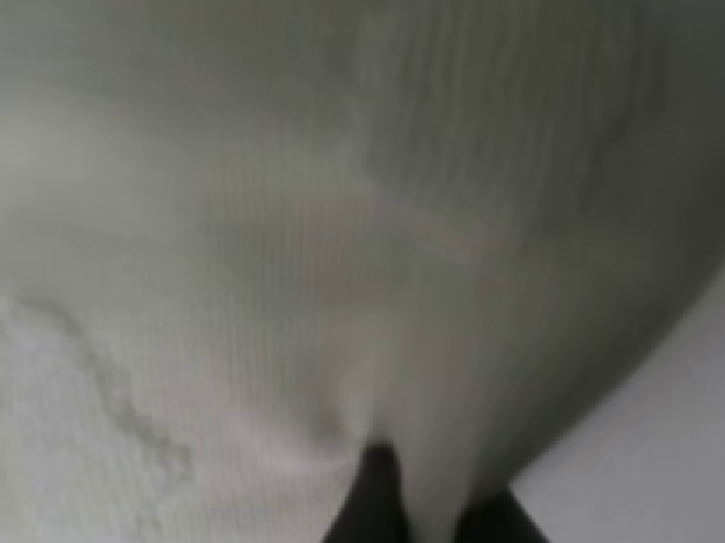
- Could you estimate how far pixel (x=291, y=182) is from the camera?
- approx. 9.8 cm
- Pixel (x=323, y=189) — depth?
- approx. 9.9 cm
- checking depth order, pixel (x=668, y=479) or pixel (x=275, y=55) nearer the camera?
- pixel (x=275, y=55)
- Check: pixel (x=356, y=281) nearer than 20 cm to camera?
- yep
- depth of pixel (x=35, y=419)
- approx. 11.8 cm
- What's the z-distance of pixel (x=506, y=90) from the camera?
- approx. 9.1 cm
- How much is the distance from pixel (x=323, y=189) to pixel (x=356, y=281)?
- approx. 1.2 cm
